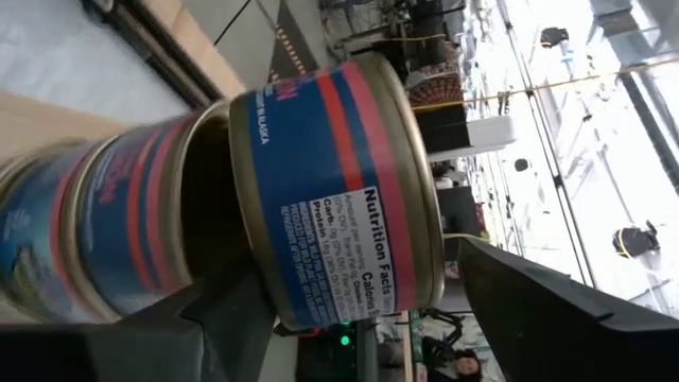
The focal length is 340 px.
Question: the blue-and-red-labelled tin near (335,184), width
Answer: Approximately 45 mm

Question: what is distance of the blue-and-red-labelled tin near (335,184) to the camera
Answer: Approximately 79 mm

Question: Quick question, how long is the blue-and-red-labelled tin near (335,184)?
Answer: Approximately 69 mm

